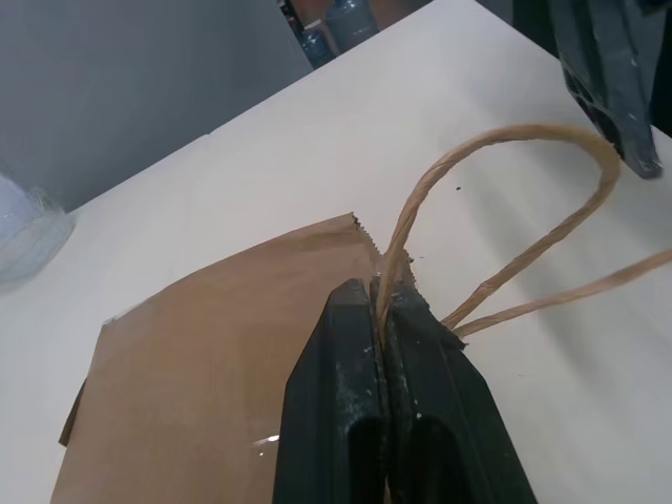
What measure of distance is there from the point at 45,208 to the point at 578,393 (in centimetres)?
73.7

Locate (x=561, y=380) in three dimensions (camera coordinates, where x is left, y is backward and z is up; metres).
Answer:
(-0.091, -0.165, -0.052)

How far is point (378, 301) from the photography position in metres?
0.080

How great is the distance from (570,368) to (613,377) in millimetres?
15

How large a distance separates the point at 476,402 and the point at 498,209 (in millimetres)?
204

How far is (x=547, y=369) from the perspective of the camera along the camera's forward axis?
0.170 meters

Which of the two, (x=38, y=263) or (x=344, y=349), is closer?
(x=344, y=349)

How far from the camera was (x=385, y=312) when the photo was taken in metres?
0.077

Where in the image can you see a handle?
(560,232)

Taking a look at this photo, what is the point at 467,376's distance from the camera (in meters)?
0.065

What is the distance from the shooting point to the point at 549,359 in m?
0.172

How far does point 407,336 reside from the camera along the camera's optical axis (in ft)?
0.230

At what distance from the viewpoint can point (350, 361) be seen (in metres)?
0.065

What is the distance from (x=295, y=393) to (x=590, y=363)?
0.150 meters

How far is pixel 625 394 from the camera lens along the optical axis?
0.154 metres

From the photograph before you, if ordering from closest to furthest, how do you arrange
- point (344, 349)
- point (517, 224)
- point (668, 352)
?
point (344, 349)
point (668, 352)
point (517, 224)

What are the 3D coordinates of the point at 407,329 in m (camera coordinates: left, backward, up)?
(-0.012, -0.072, -0.013)
